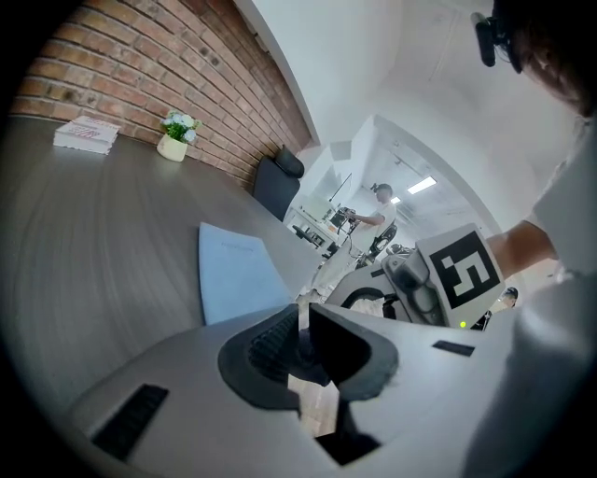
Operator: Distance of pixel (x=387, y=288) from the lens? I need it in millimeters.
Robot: Depth: 130 mm.
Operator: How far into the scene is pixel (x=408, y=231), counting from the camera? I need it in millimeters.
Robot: It's roughly 4162 mm from the lens.
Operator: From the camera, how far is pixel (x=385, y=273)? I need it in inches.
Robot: 5.4 in from the camera.
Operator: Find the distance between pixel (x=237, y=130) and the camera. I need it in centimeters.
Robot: Approximately 65.8 cm.
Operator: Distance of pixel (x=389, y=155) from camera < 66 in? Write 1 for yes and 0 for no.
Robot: 0
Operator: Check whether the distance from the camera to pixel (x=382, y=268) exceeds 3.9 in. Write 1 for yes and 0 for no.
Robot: 1
